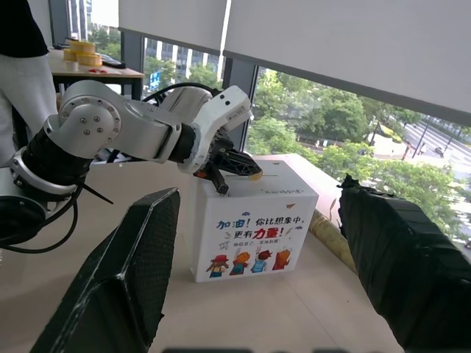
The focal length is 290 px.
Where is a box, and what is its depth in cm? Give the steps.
Position in the image: (254, 227)
Opposite edges: (193, 221), (309, 220)
Size in the image = √((309 − 193)² + (221 − 220)²) = 116 px
Actual size ≈ 19.3 cm
Depth = focal length × actual size / size in the image = 290 × 19.3 / 116 = 48.2 cm
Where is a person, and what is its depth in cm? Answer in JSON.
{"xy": [22, 66], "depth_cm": 91.8}
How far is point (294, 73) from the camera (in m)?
0.875
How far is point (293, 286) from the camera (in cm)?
47.2
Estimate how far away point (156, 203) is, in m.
0.082
